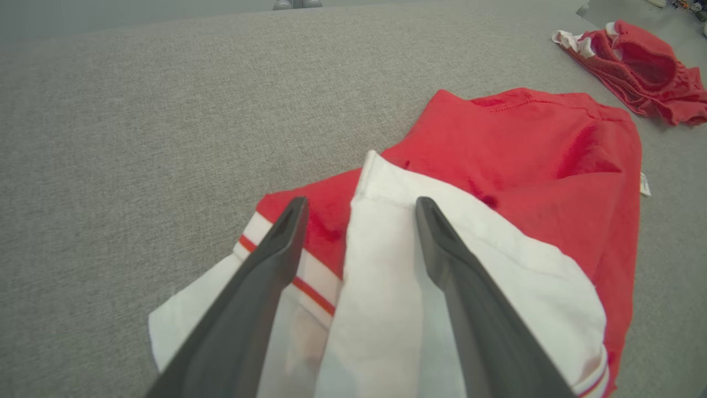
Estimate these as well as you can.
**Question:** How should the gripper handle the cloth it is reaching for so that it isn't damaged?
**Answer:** Pinch gently, lift slowly

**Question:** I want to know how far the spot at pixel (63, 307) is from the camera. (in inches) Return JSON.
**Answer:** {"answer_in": 4.6}

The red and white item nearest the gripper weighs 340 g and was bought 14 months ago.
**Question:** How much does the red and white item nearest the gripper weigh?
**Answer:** It weighs 340 g.

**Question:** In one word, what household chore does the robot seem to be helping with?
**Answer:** Laundry

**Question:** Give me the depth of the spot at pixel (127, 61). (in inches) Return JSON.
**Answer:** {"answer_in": 8.1}

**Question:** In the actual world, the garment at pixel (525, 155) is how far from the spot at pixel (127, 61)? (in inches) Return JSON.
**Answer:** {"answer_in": 12.1}

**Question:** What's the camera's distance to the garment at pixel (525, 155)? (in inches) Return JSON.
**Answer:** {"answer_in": 7.4}

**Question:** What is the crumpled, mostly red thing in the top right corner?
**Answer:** It is a crumpled piece of red fabric with some white on it, probably clothing.

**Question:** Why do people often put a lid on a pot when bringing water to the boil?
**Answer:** A lid keeps the heat in, so the water boils sooner.

